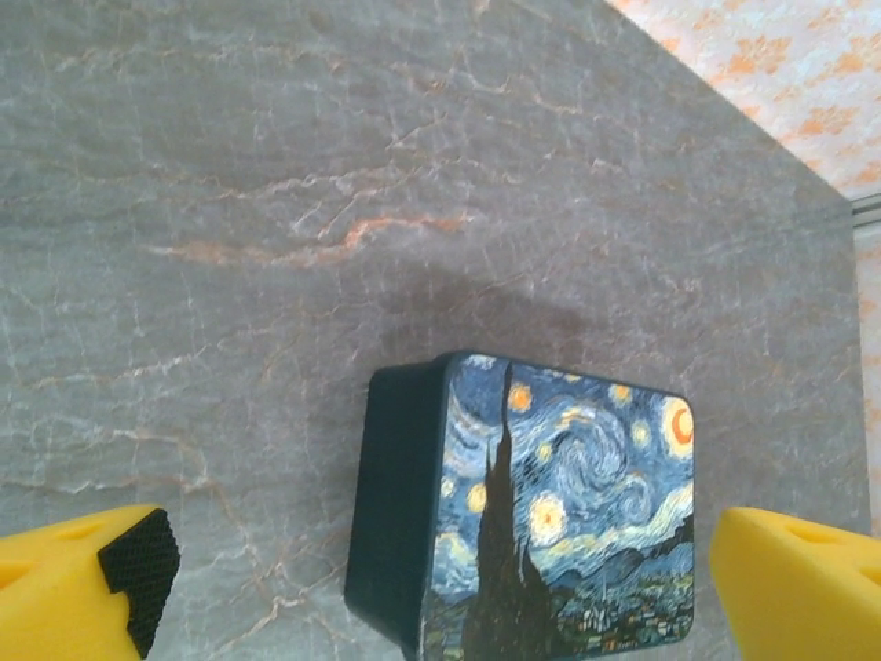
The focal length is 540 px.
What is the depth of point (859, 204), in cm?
70.3
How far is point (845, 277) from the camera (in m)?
0.649
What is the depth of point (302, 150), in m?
0.279
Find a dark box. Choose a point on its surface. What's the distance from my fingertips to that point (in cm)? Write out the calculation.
Where the fingertips would meet: at (440, 532), depth: about 9.4 cm
Dark box: at (525, 522), depth: about 23.1 cm
Forward = object depth - fingertip depth = 23.1 - 9.4 = 13.7 cm
Right of the fingertips: about 3.8 cm
Down from the fingertips: about 4.7 cm
Straight-line distance = sqrt(forward^2 + right^2 + down^2) = sqrt(13.7^2 + 3.8^2 + 4.7^2) = 15.0 cm
